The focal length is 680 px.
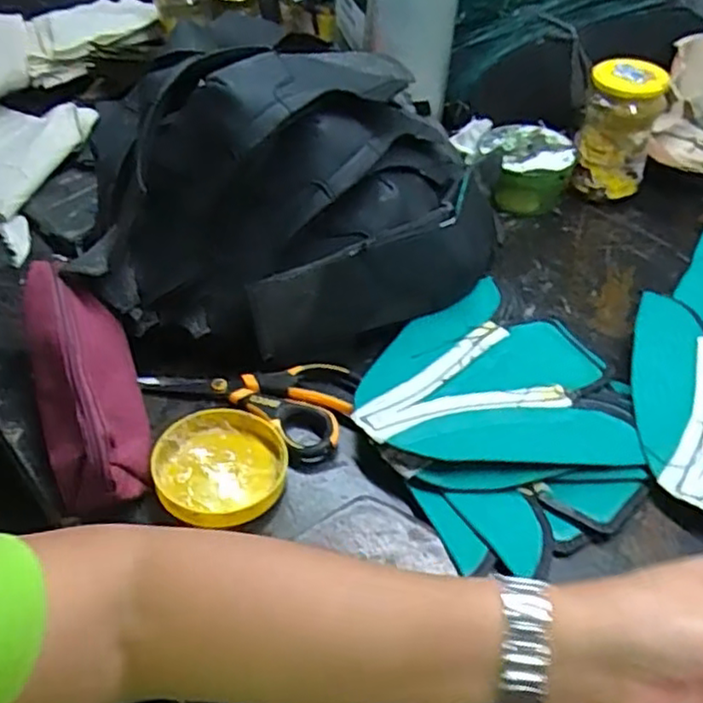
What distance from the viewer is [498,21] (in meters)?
0.838

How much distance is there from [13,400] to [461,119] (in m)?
0.559

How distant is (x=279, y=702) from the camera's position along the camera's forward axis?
12.59 inches

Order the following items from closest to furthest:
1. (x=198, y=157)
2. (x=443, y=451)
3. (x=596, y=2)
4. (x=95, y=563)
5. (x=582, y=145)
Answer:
(x=95, y=563)
(x=443, y=451)
(x=198, y=157)
(x=582, y=145)
(x=596, y=2)

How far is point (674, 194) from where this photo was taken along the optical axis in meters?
0.733

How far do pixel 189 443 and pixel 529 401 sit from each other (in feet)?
0.843

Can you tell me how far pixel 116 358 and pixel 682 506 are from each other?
0.421 m

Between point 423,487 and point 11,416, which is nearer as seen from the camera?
point 423,487

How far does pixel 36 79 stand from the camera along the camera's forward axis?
3.296ft

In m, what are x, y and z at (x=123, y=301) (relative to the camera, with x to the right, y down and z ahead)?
(-0.188, -0.041, 0.562)

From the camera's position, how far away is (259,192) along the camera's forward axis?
0.532 m

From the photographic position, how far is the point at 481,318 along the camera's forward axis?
570 millimetres

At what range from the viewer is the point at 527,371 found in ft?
1.732

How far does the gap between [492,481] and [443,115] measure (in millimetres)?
521

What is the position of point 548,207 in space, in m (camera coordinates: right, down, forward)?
(0.212, -0.156, 0.742)

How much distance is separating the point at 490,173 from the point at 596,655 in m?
0.497

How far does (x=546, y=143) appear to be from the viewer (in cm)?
72.6

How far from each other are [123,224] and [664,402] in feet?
1.503

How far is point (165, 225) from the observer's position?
0.560 m

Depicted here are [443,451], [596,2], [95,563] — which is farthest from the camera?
[596,2]

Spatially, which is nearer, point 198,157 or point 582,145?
point 198,157

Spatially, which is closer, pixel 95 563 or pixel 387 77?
pixel 95 563

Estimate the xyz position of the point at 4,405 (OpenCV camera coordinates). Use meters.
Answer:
(-0.283, 0.044, 0.554)
